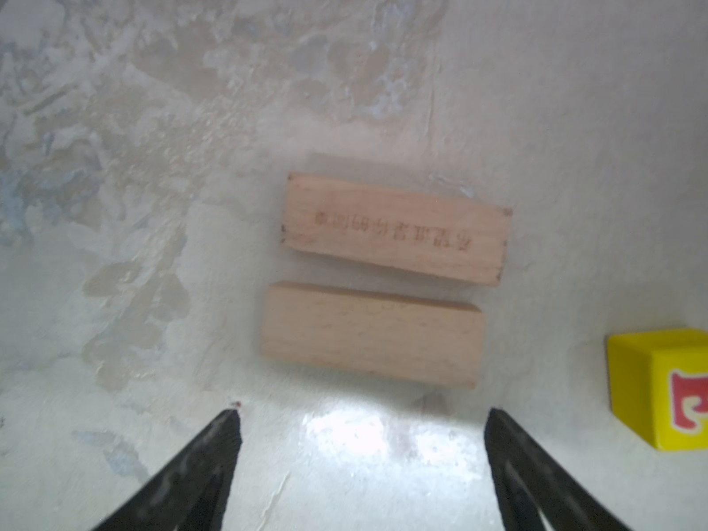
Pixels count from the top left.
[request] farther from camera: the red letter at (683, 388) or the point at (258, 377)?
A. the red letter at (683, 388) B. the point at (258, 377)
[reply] B
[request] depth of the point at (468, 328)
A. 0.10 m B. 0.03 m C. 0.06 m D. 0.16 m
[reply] A
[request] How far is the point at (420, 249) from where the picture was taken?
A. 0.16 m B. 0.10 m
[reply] B
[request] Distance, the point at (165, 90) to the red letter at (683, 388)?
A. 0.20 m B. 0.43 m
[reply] A
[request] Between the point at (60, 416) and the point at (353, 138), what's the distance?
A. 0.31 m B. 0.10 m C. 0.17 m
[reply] C
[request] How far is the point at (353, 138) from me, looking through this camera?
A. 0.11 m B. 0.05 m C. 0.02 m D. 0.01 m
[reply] A
